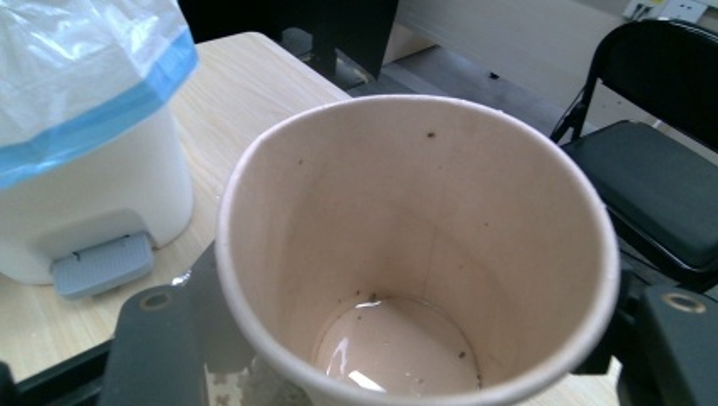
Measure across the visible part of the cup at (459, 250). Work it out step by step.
Physical size: about 7.4 cm
Endpoints: (217, 250), (617, 250)
Size in the image = 617 - 217 = 400 px
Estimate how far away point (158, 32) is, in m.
0.21
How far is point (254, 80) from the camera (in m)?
0.55
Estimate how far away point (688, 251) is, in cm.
72.0
